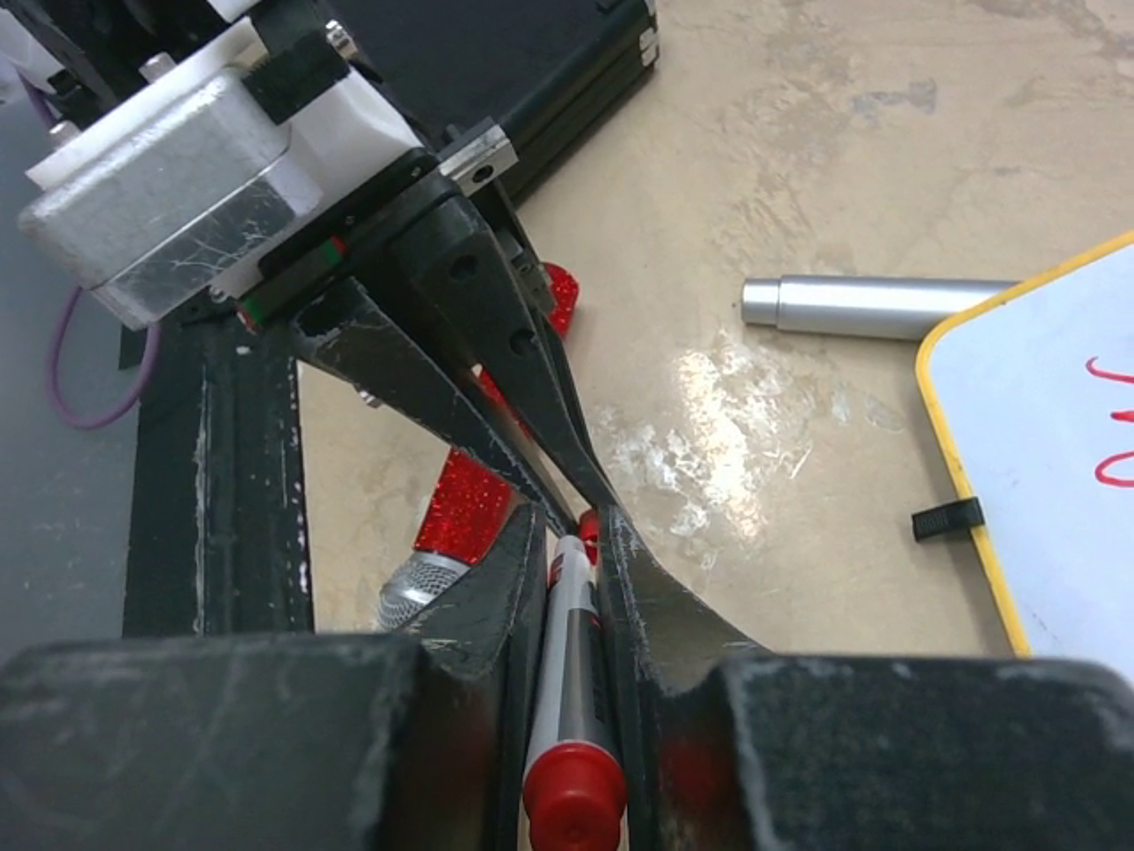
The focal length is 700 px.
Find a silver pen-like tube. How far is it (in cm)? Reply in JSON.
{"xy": [892, 309], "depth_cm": 36.6}
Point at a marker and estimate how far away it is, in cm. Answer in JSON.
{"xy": [573, 775], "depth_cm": 7.5}
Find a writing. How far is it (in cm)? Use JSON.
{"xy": [1104, 474], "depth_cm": 28.3}
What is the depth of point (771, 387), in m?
0.39
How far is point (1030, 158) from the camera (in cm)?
42.3
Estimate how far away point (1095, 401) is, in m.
0.29
